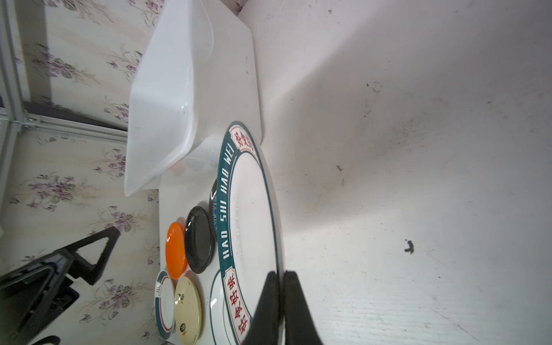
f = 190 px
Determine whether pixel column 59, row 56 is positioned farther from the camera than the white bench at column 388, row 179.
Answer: yep
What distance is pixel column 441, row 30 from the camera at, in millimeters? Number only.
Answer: 198
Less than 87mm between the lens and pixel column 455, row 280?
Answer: nope
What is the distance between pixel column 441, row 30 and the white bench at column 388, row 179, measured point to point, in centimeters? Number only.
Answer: 15
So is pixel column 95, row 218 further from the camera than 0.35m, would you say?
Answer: yep
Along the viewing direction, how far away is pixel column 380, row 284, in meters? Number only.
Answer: 0.22
